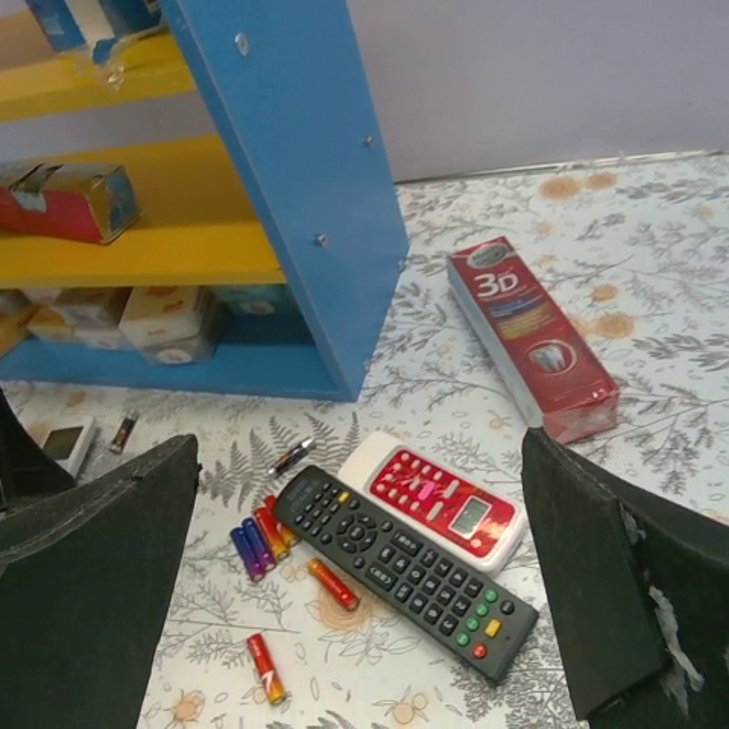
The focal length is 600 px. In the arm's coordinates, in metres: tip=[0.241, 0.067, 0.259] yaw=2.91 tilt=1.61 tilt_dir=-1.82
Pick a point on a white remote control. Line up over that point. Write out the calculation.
White remote control: pixel (474, 523)
Spot straight below the gripper: (481, 702)
Gap right in the picture ~ 0.011 m
Gap up in the picture ~ 0.099 m
Picture right, in the arm's axes = (cos(yaw), sin(yaw)) = (cos(2.91), sin(2.91)) = (-0.973, 0.230)
Picture up, in the arm's axes = (-sin(yaw), cos(yaw)) = (-0.230, -0.973)
Move = gap right * picture right + gap up * picture up = 0.011 * (-0.973, 0.230) + 0.099 * (-0.230, -0.973) = (-0.033, -0.094) m
Goal = tip + move = (0.241, 0.067) + (-0.033, -0.094) = (0.208, -0.027) m
Distance to move = sqrt((-0.033)**2 + (-0.094)**2) = 0.100 m
Already lined up (within 0.02 m)? 0.100 >= 0.02, so no
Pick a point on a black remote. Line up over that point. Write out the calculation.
Black remote: pixel (483, 623)
Spot straight below the gripper: (481, 702)
Gap right in the picture ~ 0.008 m
Gap up in the picture ~ 0.037 m
Picture right, in the arm's axes = (cos(yaw), sin(yaw)) = (cos(2.91), sin(2.91)) = (-0.973, 0.230)
Picture up, in the arm's axes = (-sin(yaw), cos(yaw)) = (-0.230, -0.973)
Move = gap right * picture right + gap up * picture up = 0.008 * (-0.973, 0.230) + 0.037 * (-0.230, -0.973) = (-0.016, -0.034) m
Goal = tip + move = (0.241, 0.067) + (-0.016, -0.034) = (0.225, 0.033) m
Distance to move = sqrt((-0.016)**2 + (-0.034)**2) = 0.038 m
Already lined up (within 0.02 m)? 0.038 >= 0.02, so no
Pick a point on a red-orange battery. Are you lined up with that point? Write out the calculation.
Red-orange battery: pixel (331, 583)
Spot straight below the gripper: (481, 702)
Gap right in the picture ~ -0.086 m
Gap up in the picture ~ 0.072 m
Picture right, in the arm's axes = (cos(yaw), sin(yaw)) = (cos(2.91), sin(2.91)) = (-0.973, 0.230)
Picture up, in the arm's axes = (-sin(yaw), cos(yaw)) = (-0.230, -0.973)
Move = gap right * picture right + gap up * picture up = -0.086 * (-0.973, 0.230) + 0.072 * (-0.230, -0.973) = (0.067, -0.090) m
Goal = tip + move = (0.241, 0.067) + (0.067, -0.090) = (0.308, -0.023) m
Distance to move = sqrt(0.067**2 + (-0.090)**2) = 0.112 m
Lined up (within 0.02 m)? 0.112 >= 0.02, so no
